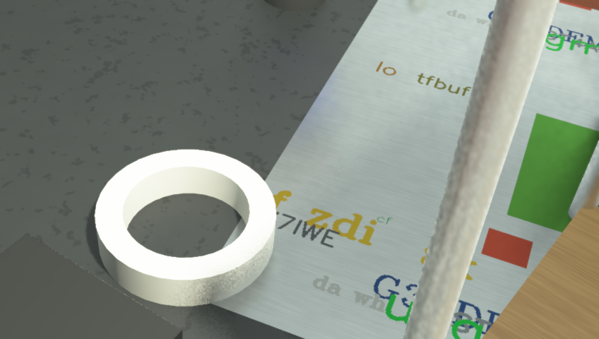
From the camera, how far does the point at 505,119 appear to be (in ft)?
0.799

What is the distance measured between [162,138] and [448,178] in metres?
0.345

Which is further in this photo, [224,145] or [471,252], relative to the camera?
[224,145]

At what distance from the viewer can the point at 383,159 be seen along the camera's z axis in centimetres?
58.4

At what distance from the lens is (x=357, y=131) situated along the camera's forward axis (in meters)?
0.604

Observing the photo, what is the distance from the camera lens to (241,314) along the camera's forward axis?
47.8 cm

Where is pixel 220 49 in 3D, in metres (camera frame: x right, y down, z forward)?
(-0.063, -0.095, 0.664)

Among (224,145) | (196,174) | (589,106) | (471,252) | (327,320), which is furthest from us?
(589,106)

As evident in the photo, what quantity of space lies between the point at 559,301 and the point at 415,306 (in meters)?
0.205

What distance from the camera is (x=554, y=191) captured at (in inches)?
22.61

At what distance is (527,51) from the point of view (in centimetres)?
22.7

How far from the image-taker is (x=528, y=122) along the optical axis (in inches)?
24.69

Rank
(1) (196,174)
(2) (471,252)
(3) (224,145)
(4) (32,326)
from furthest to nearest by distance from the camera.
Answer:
1. (3) (224,145)
2. (1) (196,174)
3. (4) (32,326)
4. (2) (471,252)

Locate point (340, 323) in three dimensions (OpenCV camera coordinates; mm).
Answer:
(24, 89, 479)

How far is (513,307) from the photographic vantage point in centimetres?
48.0

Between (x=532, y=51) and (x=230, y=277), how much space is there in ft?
0.932

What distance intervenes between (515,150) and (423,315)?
0.319 m

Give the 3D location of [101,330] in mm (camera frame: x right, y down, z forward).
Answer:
(-94, 77, 398)

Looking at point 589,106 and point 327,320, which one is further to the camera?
point 589,106

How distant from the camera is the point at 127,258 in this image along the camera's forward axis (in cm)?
47.1

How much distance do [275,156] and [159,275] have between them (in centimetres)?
14.7

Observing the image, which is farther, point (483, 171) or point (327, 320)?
point (327, 320)

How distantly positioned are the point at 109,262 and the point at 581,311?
0.900 feet
